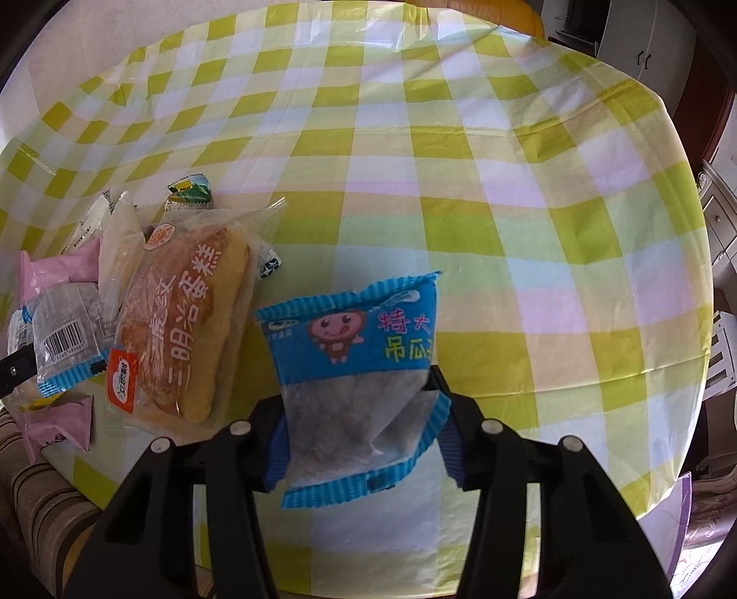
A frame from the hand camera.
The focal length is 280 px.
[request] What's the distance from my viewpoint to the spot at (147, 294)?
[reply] 9.2 cm
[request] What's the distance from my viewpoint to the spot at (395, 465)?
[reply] 8.1 cm
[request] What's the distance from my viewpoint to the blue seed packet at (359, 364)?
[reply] 9.2 cm
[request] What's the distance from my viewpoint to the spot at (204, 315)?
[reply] 10.7 cm
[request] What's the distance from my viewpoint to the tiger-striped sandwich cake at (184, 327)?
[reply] 9.8 cm
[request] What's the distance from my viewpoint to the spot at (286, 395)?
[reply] 9.1 cm
